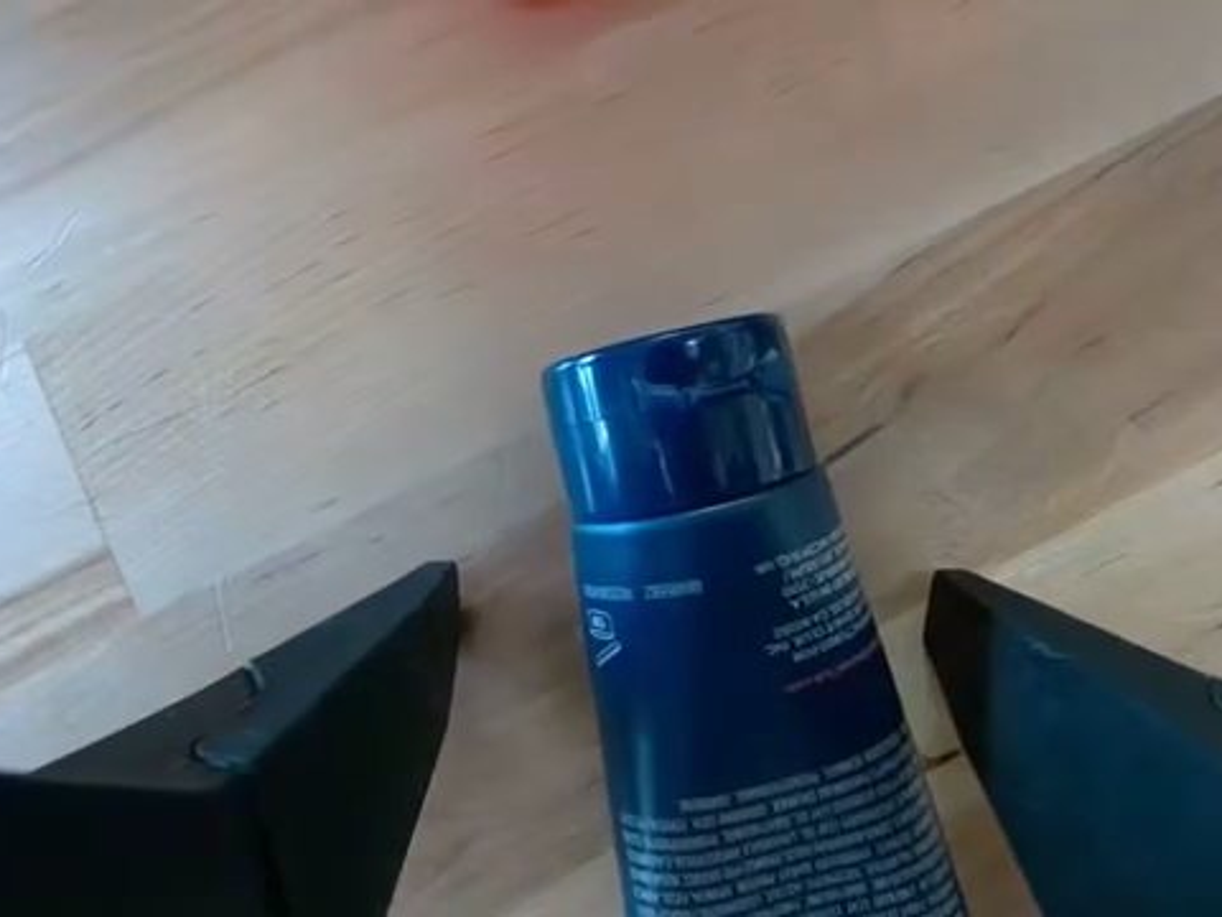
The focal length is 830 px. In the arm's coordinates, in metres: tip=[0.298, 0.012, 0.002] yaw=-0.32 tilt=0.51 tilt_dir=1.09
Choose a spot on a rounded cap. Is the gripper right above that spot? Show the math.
Rounded cap: pixel (675, 406)
Where the gripper would land: (692, 611)
Offset right in the picture ≈ -0.006 m
Offset up in the picture ≈ 0.021 m
Picture right, in the arm's axes = (cos(yaw), sin(yaw)) = (cos(-0.32), sin(-0.32)) = (0.949, -0.315)
Picture up, in the arm's axes = (-sin(yaw), cos(yaw)) = (0.315, 0.949)
Move = offset right × picture right + offset up × picture up = -0.006 × (0.949, -0.315) + 0.021 × (0.315, 0.949) = (0.001, 0.022) m
New position = tip + move = (0.298, 0.012) + (0.001, 0.022) = (0.299, 0.034) m
Distance to move = √(0.001² + 0.022²) = 0.022 m
Lined up (within 0.02 m)? 0.022 ≥ 0.02, so no
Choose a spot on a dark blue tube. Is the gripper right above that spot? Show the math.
Dark blue tube: pixel (772, 806)
Where the gripper would land: (692, 611)
Offset right in the picture ≈ 0.006 m
Offset up in the picture ≈ -0.020 m
Picture right, in the arm's axes = (cos(yaw), sin(yaw)) = (cos(-0.32), sin(-0.32)) = (0.949, -0.315)
Picture up, in the arm's axes = (-sin(yaw), cos(yaw)) = (0.315, 0.949)
Move = offset right × picture right + offset up × picture up = 0.006 × (0.949, -0.315) + (-0.020) × (0.315, 0.949) = (-0.001, -0.021) m
New position = tip + move = (0.298, 0.012) + (-0.001, -0.021) = (0.297, -0.009) m
Distance to move = √((-0.001)² + (-0.021)²) = 0.021 m
Lined up (within 0.02 m)? 0.021 ≥ 0.02, so no
